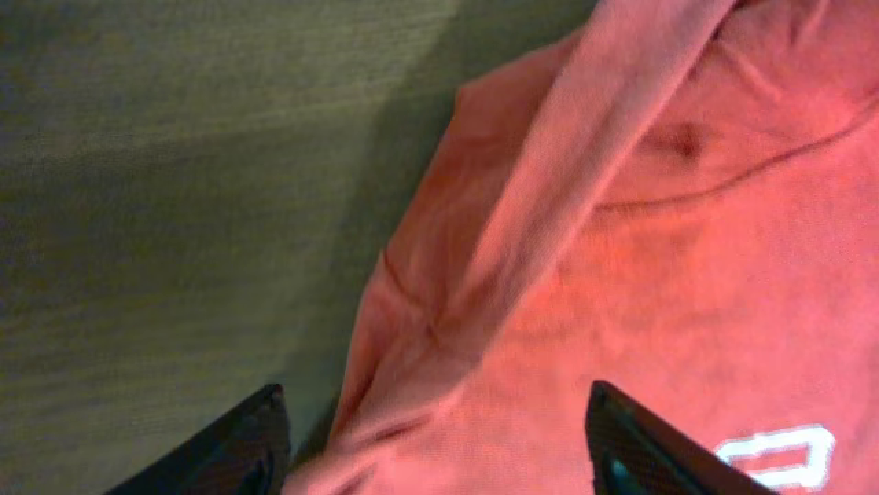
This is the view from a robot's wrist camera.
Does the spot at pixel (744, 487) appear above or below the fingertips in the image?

Below.

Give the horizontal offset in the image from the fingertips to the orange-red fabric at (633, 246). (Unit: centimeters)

6.7 cm to the right.

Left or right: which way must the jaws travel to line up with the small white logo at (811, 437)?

Right.

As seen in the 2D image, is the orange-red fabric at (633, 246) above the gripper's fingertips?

Yep.

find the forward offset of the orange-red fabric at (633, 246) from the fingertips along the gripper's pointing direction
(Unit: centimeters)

6.7 cm.

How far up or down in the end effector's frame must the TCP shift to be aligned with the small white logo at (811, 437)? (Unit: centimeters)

5.0 cm down.

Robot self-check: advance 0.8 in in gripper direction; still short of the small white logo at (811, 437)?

Yep.

